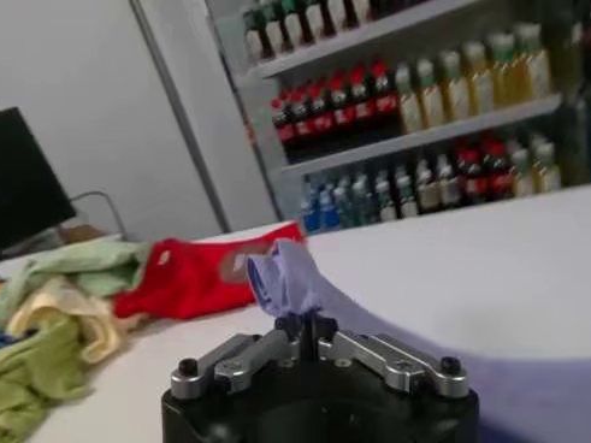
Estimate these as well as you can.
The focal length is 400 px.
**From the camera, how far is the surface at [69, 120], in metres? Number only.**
2.31

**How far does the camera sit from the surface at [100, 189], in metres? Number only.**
2.47

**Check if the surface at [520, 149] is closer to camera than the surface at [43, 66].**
yes

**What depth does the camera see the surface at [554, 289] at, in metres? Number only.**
0.38

